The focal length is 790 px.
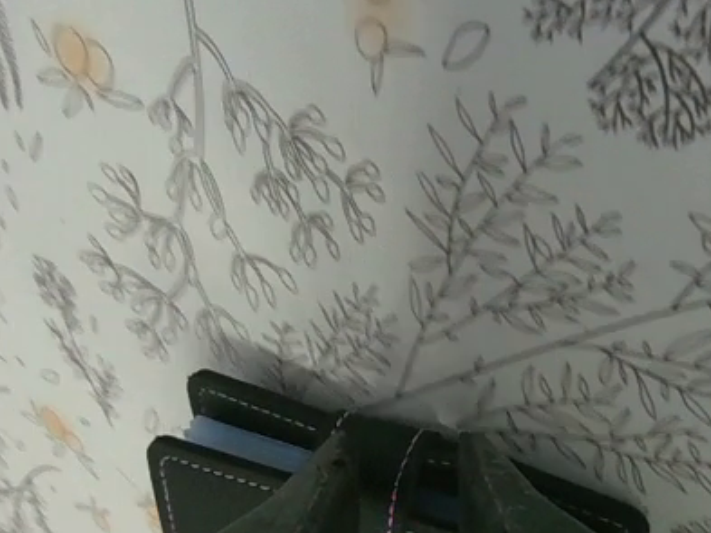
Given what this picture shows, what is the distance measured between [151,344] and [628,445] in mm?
124

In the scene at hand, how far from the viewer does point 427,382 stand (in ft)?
0.496

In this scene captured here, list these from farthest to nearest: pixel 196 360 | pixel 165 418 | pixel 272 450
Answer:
pixel 165 418
pixel 196 360
pixel 272 450

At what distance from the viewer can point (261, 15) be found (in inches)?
5.42

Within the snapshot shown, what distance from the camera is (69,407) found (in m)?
0.249

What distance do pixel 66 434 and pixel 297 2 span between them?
182mm

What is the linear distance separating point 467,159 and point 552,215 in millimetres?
16

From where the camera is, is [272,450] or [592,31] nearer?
[592,31]

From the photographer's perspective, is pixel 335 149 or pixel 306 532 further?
pixel 335 149

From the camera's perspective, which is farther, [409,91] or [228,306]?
[228,306]

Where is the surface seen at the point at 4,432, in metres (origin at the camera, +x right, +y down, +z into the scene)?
(-0.128, 0.061, 0.290)

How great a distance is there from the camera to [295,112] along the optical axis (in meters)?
0.142

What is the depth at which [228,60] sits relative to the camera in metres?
0.146

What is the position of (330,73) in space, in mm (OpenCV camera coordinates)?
(-4, -32, 134)

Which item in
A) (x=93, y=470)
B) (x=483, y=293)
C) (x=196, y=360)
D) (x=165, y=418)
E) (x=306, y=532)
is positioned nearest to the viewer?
(x=306, y=532)

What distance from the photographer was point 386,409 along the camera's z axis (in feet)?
0.532

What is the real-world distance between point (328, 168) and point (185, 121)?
0.115ft

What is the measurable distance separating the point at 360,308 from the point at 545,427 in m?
0.042

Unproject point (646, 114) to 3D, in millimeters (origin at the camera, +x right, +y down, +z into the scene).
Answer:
(40, -20, 105)

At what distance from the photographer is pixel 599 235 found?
11.7 cm

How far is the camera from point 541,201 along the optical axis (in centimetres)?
12.0

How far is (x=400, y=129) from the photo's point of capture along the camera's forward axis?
13.0cm

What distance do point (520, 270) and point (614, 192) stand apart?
22 millimetres
